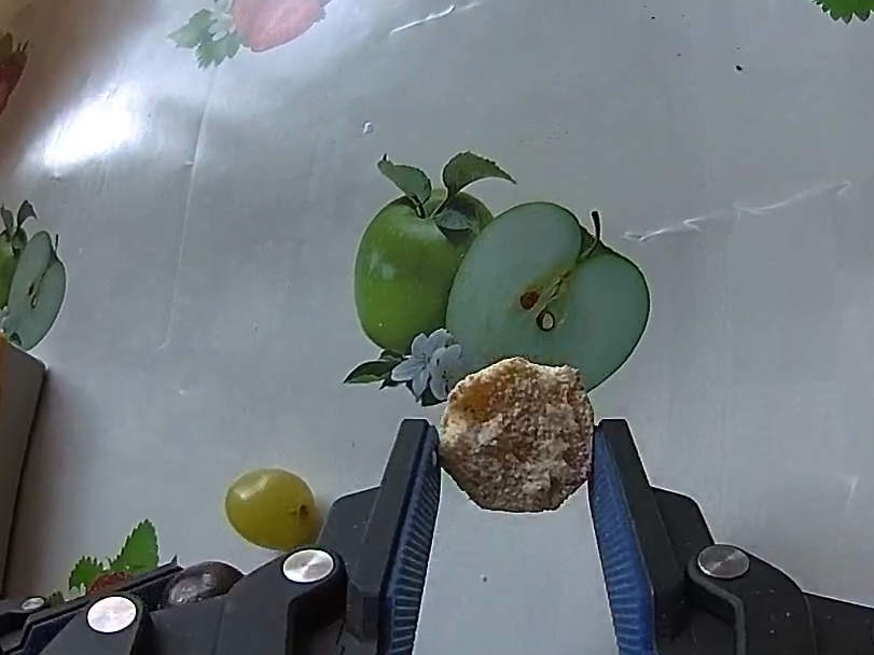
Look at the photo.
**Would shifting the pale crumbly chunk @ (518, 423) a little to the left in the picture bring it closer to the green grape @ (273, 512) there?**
yes

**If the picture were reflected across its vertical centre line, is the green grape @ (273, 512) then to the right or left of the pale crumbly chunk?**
right

